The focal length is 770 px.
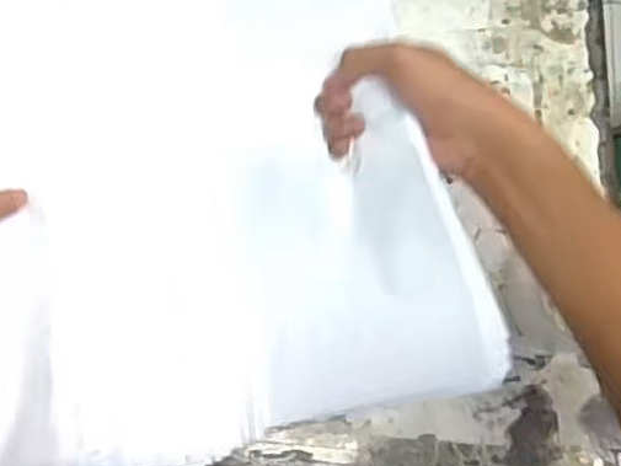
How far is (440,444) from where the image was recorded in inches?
25.51

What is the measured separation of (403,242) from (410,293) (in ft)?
0.10

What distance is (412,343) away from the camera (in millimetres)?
478

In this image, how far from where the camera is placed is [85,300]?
0.48m

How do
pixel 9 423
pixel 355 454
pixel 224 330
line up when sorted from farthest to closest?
1. pixel 355 454
2. pixel 224 330
3. pixel 9 423

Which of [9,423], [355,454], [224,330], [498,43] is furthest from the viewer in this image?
[498,43]

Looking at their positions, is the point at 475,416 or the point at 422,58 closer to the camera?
the point at 422,58

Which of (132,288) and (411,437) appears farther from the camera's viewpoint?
(411,437)

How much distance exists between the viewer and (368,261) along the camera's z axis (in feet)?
1.62

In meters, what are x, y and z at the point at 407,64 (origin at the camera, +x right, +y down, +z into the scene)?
(0.059, -0.106, 0.499)

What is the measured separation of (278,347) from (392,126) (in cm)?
15.8

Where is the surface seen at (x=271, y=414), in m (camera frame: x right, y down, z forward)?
(-0.027, 0.115, 0.503)

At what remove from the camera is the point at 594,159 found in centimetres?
71.3

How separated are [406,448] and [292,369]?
18.1cm

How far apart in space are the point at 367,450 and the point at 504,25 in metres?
0.38

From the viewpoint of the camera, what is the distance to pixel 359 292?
49.3 cm

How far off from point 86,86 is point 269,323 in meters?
0.22

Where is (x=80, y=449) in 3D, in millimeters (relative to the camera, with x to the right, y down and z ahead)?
(-133, 126, 441)

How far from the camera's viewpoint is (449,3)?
0.71m

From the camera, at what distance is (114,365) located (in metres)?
0.47

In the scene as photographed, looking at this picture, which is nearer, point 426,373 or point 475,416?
point 426,373

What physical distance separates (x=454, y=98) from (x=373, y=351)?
161mm

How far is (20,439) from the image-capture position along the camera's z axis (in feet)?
1.50
